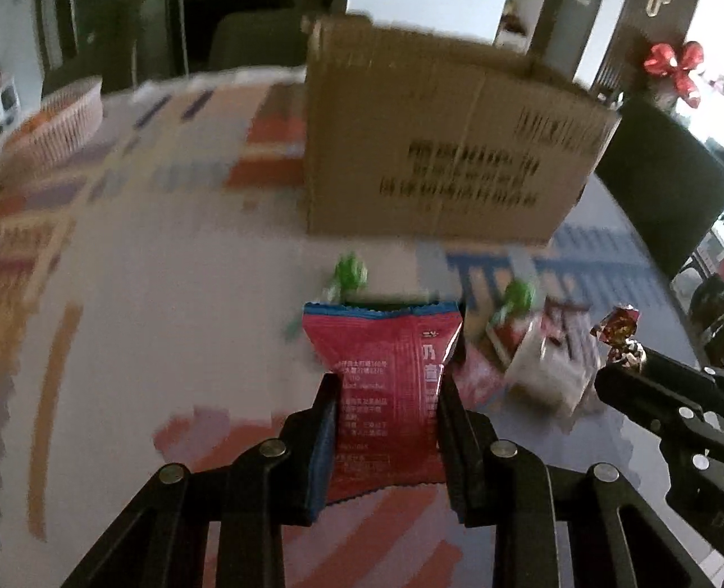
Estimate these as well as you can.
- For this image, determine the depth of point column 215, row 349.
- Looks like 21.6 centimetres.
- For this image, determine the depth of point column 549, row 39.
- Looks like 231.7 centimetres.
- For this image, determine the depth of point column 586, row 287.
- Looks like 27.7 centimetres.
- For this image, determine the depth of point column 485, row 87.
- Looks like 17.5 centimetres.
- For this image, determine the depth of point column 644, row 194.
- Looks like 54.9 centimetres.
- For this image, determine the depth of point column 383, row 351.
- Looks like 11.0 centimetres.
